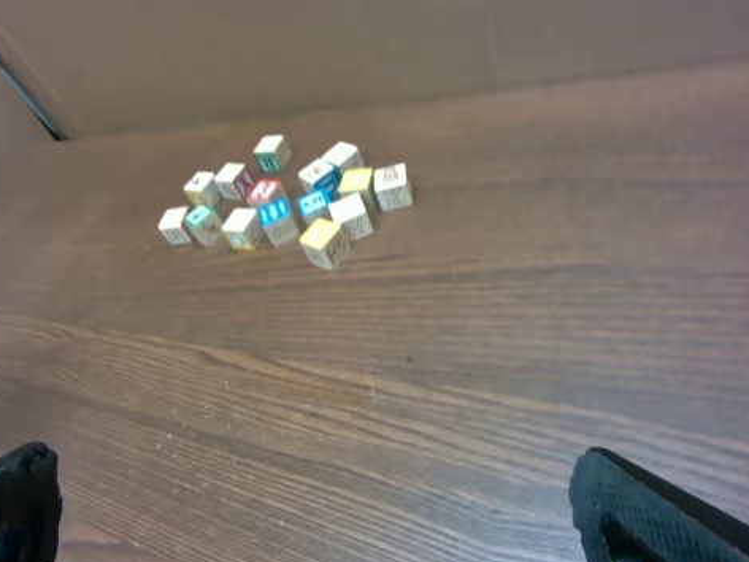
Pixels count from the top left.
camera-to-yellow-faced cube seen at [241, 229] distance	52 centimeters
left or right from the fingertips to the yellow-faced cube seen at [241, 229]	left
fingertip-to-small cube seen at [322, 240] distance	37 centimeters
